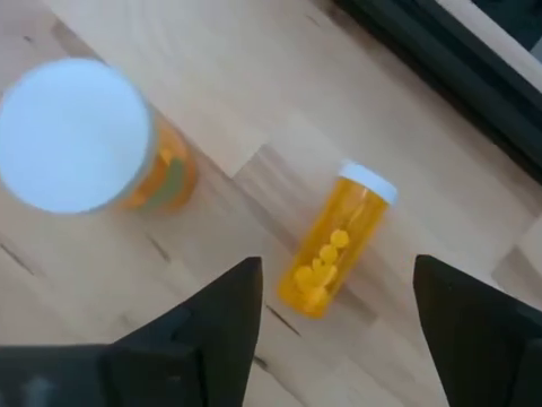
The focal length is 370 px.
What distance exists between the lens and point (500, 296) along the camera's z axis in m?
0.072

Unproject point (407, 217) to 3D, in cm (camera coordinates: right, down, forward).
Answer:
(6.4, 0.7, 16.9)

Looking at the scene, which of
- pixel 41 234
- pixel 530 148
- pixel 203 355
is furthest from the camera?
pixel 41 234

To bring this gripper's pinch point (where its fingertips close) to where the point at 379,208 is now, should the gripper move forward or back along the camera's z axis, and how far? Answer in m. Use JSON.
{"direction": "forward", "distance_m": 0.046}

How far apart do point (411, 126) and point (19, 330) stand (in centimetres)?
20.6

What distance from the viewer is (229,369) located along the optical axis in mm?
78

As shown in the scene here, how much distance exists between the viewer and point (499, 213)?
166 mm

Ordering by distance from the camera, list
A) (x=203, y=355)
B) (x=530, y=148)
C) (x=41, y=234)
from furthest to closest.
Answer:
(x=41, y=234), (x=530, y=148), (x=203, y=355)

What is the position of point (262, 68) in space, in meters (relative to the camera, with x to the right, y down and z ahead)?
(-0.004, -0.066, 0.180)

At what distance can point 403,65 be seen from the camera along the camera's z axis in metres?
0.176

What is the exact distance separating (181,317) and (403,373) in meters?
0.135

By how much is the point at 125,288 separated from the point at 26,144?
0.276 feet

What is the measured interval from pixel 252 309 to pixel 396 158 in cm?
11.1

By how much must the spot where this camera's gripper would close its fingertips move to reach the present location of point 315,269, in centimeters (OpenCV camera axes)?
(0.0, 0.7, 4.0)

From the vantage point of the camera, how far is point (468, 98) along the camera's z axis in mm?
164

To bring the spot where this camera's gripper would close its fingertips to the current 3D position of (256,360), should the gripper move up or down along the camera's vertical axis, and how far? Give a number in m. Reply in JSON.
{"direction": "down", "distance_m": 0.051}

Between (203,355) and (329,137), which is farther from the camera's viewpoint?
(329,137)

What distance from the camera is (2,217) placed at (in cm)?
18.0

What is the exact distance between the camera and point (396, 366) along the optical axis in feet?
0.535

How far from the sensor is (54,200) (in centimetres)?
10.9

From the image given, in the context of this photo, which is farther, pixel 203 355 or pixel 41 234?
pixel 41 234

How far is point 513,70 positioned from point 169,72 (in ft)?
0.523

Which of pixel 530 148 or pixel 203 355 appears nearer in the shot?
pixel 203 355

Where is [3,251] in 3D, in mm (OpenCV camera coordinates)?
(-124, 22, 178)

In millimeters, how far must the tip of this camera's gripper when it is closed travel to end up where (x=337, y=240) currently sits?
42

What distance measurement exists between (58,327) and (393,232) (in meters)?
0.161

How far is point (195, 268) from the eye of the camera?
17.2 cm
